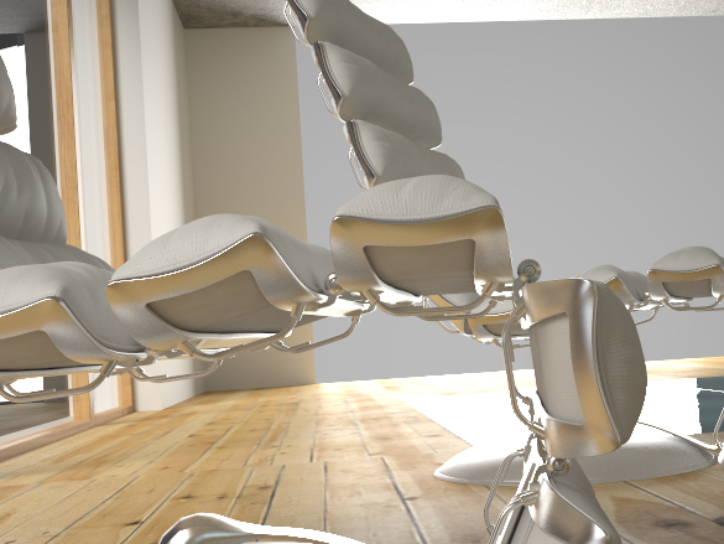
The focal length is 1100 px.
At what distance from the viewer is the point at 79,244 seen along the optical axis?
4.39 m

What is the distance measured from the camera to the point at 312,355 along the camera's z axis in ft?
24.6

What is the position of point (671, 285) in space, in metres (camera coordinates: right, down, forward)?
(0.52, 0.02, 1.80)

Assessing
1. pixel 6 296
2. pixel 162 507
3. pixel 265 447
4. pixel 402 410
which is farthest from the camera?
pixel 402 410

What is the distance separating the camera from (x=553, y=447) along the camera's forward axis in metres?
0.81

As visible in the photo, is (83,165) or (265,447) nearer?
(265,447)

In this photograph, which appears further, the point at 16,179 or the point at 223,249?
the point at 16,179

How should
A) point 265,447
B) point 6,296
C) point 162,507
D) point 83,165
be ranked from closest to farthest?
1. point 6,296
2. point 162,507
3. point 265,447
4. point 83,165

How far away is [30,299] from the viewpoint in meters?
0.81

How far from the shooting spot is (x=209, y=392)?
7.28m

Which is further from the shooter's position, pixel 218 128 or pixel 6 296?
pixel 218 128

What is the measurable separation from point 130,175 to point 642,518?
14.1 ft

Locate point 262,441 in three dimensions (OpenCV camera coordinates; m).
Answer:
(-0.28, 0.48, 3.14)

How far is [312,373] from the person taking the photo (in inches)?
295

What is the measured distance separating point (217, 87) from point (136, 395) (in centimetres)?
290

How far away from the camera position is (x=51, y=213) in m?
1.31

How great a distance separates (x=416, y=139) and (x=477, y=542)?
1199mm

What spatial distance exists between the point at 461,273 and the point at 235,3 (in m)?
6.53

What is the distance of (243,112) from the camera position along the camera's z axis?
24.9ft

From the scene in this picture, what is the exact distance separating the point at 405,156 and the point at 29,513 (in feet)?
3.05

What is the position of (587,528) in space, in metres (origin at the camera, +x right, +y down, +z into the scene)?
(0.16, 0.18, 0.75)

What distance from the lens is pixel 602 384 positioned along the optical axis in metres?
0.75

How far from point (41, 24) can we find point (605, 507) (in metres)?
3.16
